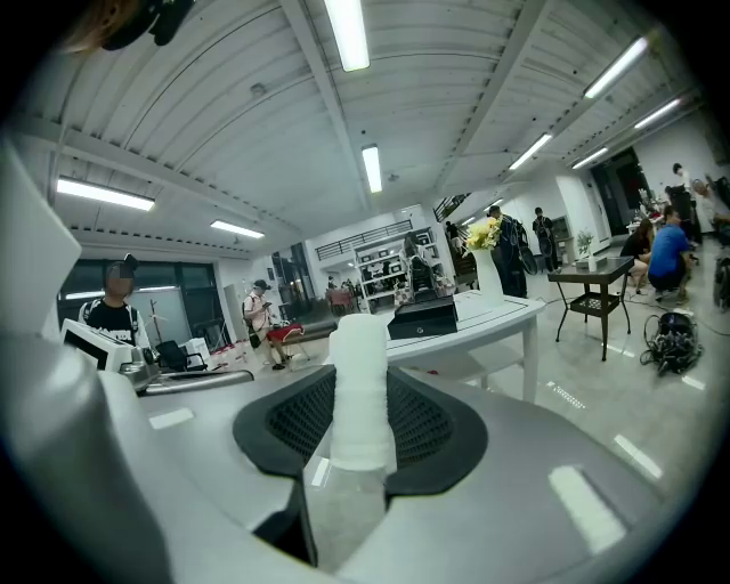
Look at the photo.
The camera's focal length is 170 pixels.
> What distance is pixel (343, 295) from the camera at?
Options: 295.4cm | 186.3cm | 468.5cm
468.5cm
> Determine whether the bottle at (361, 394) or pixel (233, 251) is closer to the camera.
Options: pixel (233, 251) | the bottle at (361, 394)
the bottle at (361, 394)
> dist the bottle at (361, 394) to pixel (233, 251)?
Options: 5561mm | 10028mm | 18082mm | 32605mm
5561mm
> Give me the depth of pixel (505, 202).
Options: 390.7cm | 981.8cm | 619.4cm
390.7cm
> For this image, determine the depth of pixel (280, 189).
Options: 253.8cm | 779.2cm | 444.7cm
253.8cm
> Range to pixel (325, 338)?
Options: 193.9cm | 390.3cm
390.3cm
